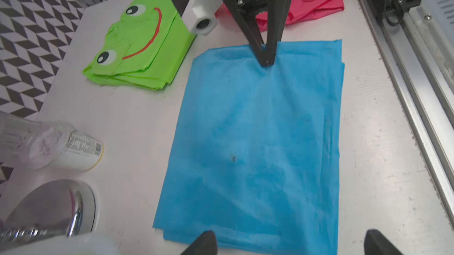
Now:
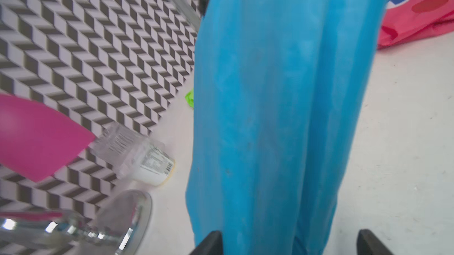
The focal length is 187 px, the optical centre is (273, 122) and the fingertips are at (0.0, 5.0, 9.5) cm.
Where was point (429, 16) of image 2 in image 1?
[310, 6]
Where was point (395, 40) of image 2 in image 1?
[292, 20]
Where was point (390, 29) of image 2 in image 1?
[289, 12]
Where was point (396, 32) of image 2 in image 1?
[292, 15]
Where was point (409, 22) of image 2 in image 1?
[300, 8]
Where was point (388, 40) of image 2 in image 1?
[289, 20]
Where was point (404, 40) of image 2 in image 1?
[298, 21]
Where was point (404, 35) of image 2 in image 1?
[298, 17]
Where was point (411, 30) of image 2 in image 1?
[301, 14]
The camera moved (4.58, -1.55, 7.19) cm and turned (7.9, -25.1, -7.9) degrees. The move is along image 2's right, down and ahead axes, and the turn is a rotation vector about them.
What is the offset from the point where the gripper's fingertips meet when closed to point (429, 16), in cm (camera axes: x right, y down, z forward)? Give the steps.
Match in image 1: (310, 6)
Lens distortion: small, but non-square pixels can throw off triangulation
Depth ≈ 21.1 cm
Right of the camera ≈ 17.6 cm
Down from the camera ≈ -11.3 cm
Offset = (right, down, depth) - fingertips = (17.6, -11.3, 21.1) - (0.0, 5.0, 9.5) = (17.6, -16.3, 11.6) cm
Between the fingers? no
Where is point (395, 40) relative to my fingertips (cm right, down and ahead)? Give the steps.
Match in image 1: (292, 20)
Lens distortion: small
Without the rotation = (292, 20) rotated by (-7.9, 25.1, 7.9) degrees = (395, 47)
Disparity in y = 47 - 40 = 7 px, too small to triangulate
Depth ≈ 21.9 cm
Right of the camera ≈ 14.3 cm
Down from the camera ≈ -9.2 cm
Offset = (right, down, depth) - fingertips = (14.3, -9.2, 21.9) - (0.0, 5.0, 9.5) = (14.3, -14.2, 12.4) cm
Between the fingers? no
